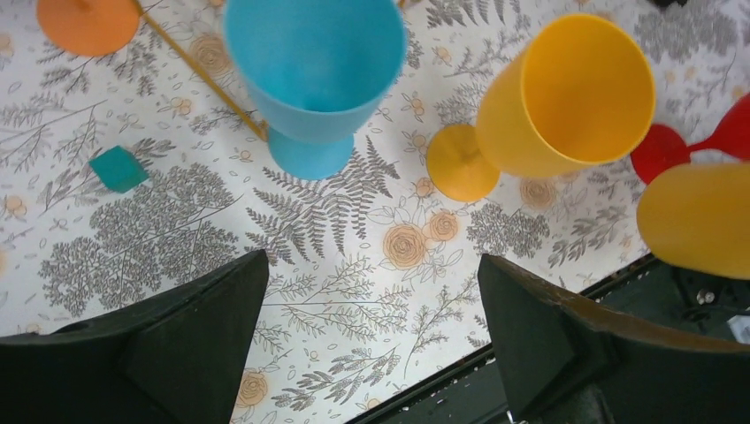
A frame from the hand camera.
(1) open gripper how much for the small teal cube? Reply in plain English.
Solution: 29 mm, roughly.
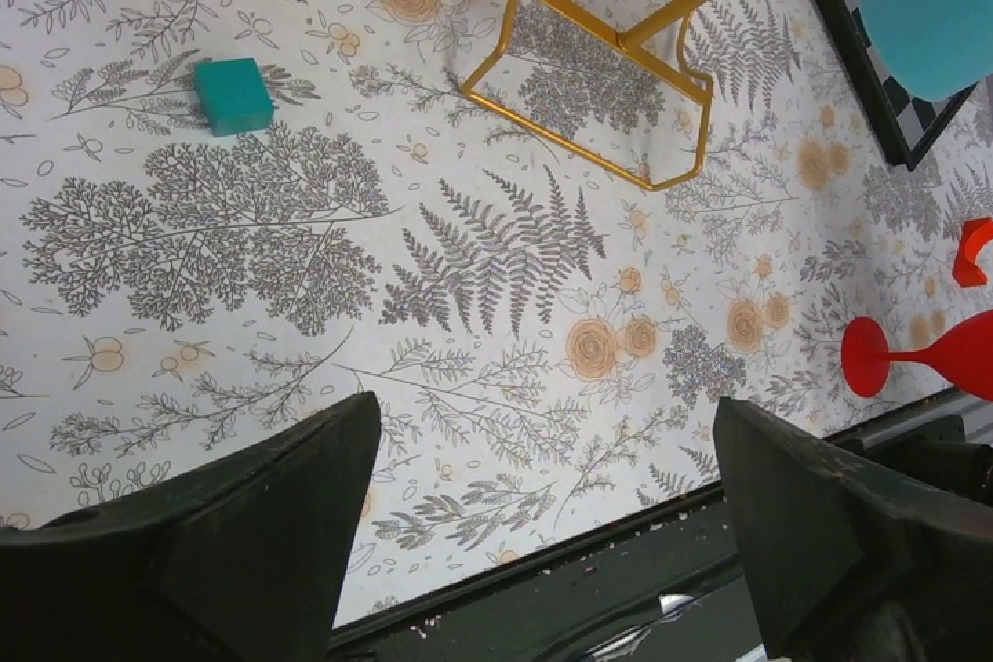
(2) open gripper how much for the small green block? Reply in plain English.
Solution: 28 mm, roughly.
